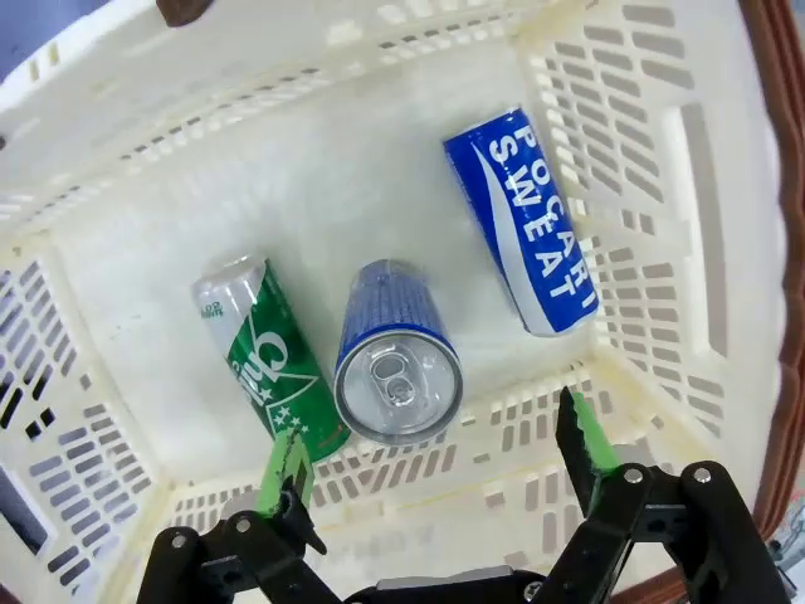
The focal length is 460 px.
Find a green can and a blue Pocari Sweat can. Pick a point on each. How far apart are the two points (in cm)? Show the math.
Green can: at (272, 360), depth: about 25.9 cm
Blue Pocari Sweat can: at (527, 220), depth: about 23.9 cm
Offset across the image: about 16.4 cm
Depth offset = 25.9 - 23.9 = 2.0 cm
Total distance = sqrt(offset across the image^2 + depth offset^2) = sqrt(16.4^2 + 2.0^2) = 16.5 cm
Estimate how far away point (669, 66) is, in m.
0.128
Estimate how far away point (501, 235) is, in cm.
24.7
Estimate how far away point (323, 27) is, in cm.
13.8
